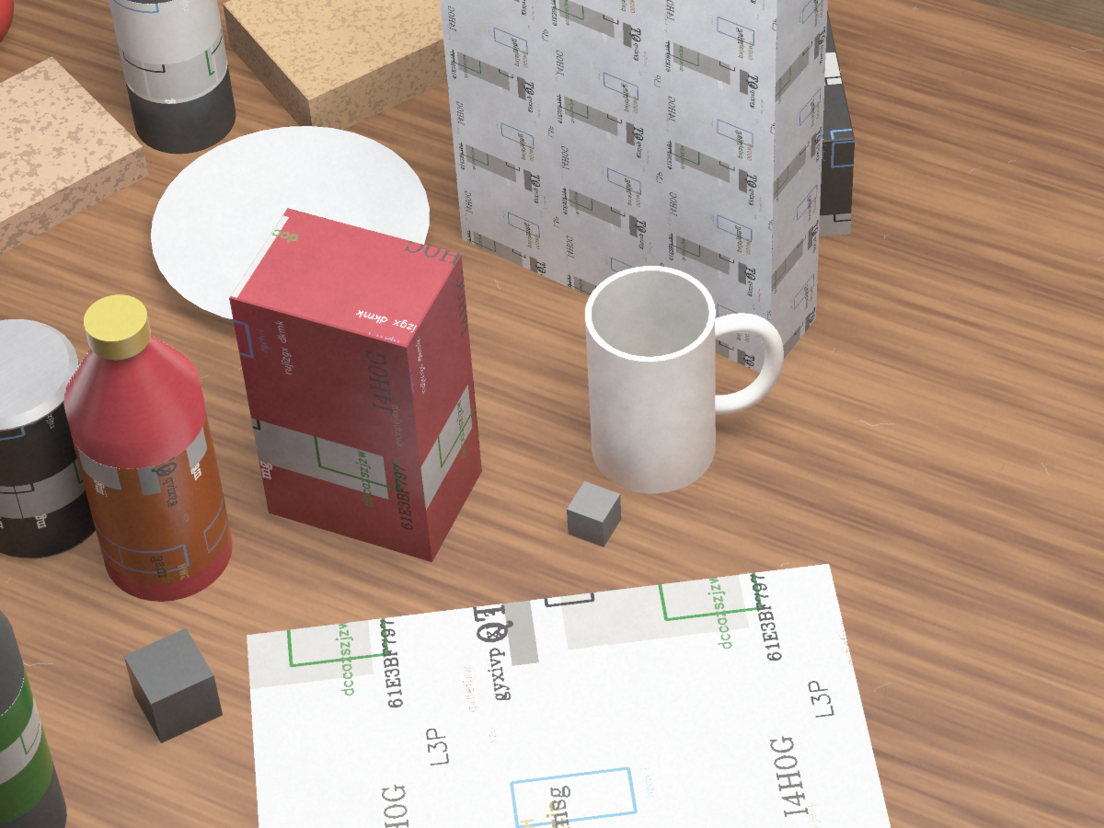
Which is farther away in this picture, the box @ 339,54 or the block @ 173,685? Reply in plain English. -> The box is the more distant one.
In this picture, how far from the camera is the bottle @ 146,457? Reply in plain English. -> The depth is 1.40m.
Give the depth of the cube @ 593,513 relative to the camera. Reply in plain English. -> 1.49m or so.
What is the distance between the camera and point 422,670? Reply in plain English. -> About 1.45m.
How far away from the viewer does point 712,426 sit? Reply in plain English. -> 1.51m or so.
